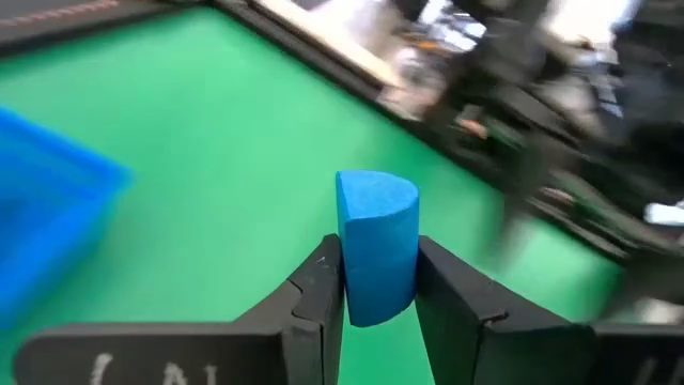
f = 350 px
Input: how far apart the spot at column 265, row 191 and the blue block seen at column 374, row 251
Use meters. Leave out the unit.
Output: 0.243
Input: how far apart the spot at column 111, row 263 and the spot at column 68, row 187
Use meters. Leave out the unit.
Output: 0.053
Input: how far apart the spot at column 397, row 220 and the spot at column 158, row 99
Use meters. Leave out the unit.
Output: 0.322
Input: how far apart the spot at column 160, row 279 and the spot at column 448, row 188
Use meters. Leave out the unit.
Output: 0.348
Input: I'd like the distance from the camera to the blue block seen at column 374, row 251. Use meters. Leave out the unit.
Output: 0.084
Input: Find the depth of the spot at column 158, row 99. Use meters. Leave out the unit.
Output: 0.327
Input: I need to know: is the spot at column 265, row 191 nearer the camera than the spot at column 111, row 263 is? Return a boolean.
Output: false
Input: Of the spot at column 448, row 188 and the spot at column 160, row 279, which has the smaller depth?
Output: spot at column 160, row 279
